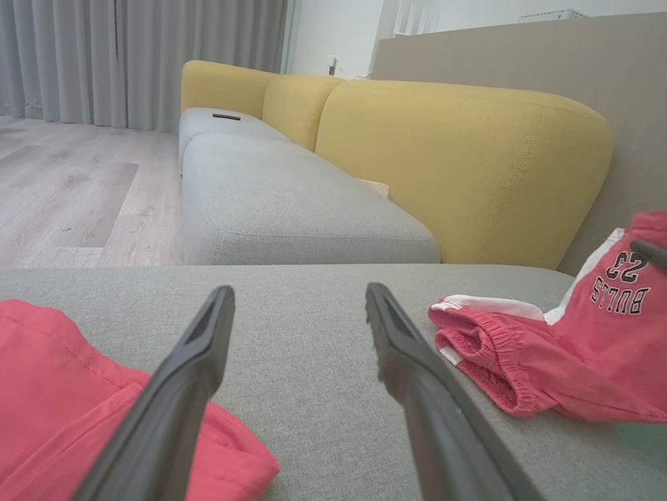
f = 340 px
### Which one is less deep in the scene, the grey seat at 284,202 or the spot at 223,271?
The spot at 223,271.

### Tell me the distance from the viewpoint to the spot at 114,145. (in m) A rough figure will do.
Approx. 2.41 m.

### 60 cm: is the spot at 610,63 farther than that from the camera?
Yes.

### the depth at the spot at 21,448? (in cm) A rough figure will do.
Approx. 13 cm.

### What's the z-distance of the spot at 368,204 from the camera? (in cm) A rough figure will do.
Approx. 87 cm.

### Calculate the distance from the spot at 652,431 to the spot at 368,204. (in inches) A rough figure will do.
Approx. 26 in.

